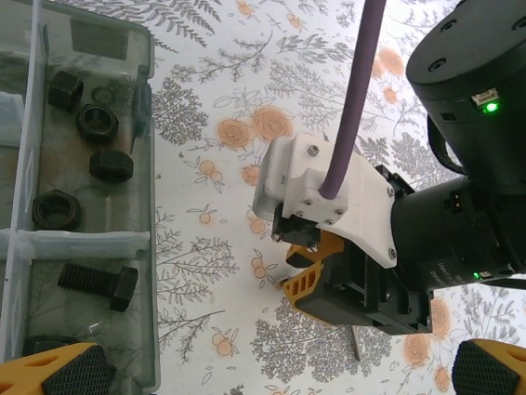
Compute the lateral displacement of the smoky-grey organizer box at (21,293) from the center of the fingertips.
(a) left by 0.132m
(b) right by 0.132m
(a) left by 0.132m
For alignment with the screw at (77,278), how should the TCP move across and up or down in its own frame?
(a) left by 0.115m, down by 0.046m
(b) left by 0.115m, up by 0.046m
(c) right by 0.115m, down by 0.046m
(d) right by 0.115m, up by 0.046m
(a) left by 0.115m, down by 0.046m
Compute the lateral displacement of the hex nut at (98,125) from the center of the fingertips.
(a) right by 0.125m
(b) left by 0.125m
(b) left by 0.125m
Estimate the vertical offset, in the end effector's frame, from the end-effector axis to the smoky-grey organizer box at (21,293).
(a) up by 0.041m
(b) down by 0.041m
(b) down by 0.041m
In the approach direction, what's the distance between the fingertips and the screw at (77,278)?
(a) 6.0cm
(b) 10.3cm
(b) 10.3cm
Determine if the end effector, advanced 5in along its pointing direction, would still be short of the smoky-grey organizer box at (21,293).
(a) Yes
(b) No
(b) No
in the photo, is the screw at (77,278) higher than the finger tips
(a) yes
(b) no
(a) yes
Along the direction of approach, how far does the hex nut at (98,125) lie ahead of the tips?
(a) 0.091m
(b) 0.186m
(b) 0.186m
